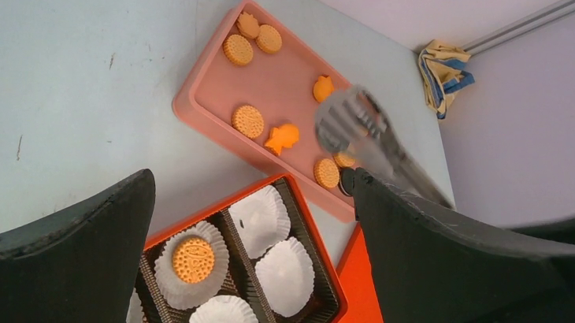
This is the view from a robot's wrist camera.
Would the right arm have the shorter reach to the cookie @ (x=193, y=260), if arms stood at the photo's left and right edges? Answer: No
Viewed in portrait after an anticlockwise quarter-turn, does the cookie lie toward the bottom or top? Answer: Bottom
